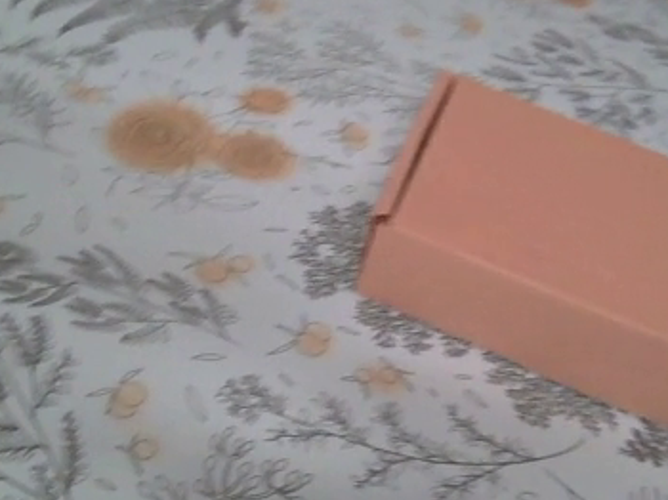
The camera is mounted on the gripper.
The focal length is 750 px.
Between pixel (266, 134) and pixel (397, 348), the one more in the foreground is pixel (397, 348).
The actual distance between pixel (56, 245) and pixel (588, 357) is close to 0.201 m.
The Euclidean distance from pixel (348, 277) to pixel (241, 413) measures 0.074 m.
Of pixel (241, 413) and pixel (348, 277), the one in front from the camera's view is pixel (241, 413).
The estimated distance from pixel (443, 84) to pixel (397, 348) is 0.117 m.
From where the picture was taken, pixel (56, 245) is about 0.281 m away.
